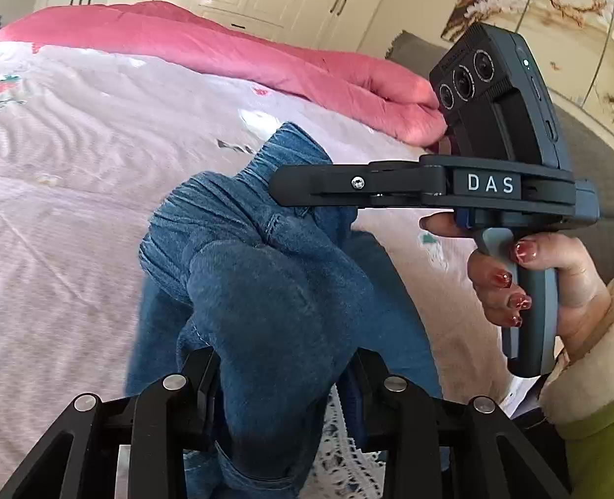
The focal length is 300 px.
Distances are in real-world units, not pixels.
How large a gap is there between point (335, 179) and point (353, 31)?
10.307 feet

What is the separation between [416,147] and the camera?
1049 mm

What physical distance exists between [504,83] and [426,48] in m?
2.19

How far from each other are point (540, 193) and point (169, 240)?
0.507ft

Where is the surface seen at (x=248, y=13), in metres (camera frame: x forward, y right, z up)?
(2.011, -0.458, 2.060)

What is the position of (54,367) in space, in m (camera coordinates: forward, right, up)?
(0.113, -0.136, -0.065)

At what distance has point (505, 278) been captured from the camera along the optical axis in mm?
136

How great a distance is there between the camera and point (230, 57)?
61.7cm

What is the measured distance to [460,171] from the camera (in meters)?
0.09

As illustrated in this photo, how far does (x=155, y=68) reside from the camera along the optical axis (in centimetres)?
50.7

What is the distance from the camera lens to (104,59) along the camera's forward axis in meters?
0.45

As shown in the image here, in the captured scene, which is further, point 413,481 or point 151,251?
point 151,251

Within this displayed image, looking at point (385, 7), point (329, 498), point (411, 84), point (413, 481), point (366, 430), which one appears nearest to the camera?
point (413, 481)

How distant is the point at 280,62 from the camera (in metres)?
0.68

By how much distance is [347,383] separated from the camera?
9.0 centimetres

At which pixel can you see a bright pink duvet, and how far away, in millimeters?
(234, 53), 620 millimeters

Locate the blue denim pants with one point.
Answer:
(263, 294)

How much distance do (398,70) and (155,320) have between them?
126.1 cm

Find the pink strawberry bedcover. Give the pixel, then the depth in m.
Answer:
(37, 196), 0.184 m

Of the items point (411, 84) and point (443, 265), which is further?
point (411, 84)
